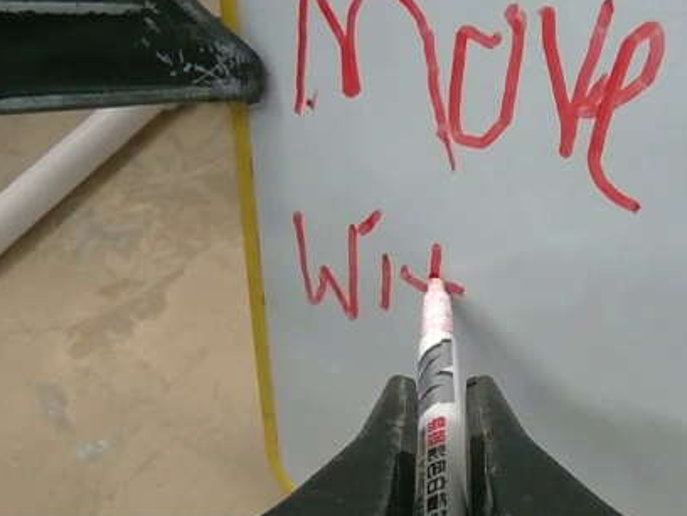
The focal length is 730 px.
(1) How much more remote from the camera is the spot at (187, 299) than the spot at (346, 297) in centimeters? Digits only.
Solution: 17.8
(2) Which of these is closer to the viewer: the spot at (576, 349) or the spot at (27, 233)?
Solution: spot at (576, 349)
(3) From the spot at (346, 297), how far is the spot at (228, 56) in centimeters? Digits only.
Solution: 8.1
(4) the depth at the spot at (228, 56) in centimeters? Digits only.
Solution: 21.7
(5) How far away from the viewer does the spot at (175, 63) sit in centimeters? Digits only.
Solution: 21.4
